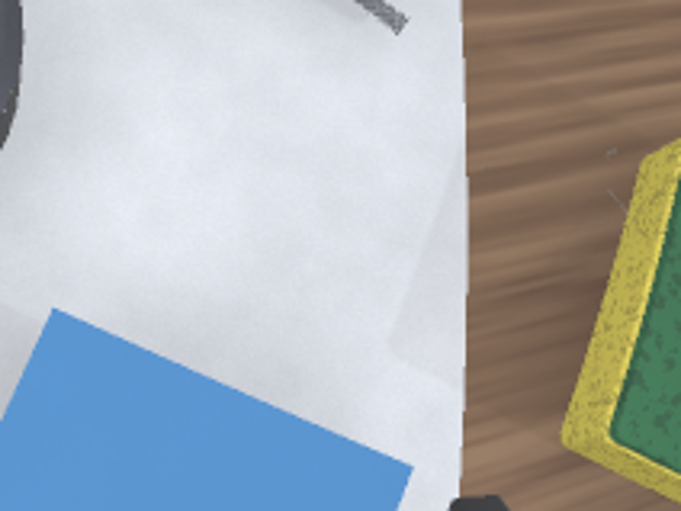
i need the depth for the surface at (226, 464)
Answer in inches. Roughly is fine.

8

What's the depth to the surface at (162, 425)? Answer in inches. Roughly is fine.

8

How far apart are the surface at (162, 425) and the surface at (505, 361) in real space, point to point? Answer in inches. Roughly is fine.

4

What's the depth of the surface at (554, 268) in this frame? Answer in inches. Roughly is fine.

11

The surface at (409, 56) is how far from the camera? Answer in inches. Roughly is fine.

11

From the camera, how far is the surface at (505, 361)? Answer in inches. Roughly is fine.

11

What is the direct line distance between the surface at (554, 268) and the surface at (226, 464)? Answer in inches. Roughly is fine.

5

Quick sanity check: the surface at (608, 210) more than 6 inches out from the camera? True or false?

True

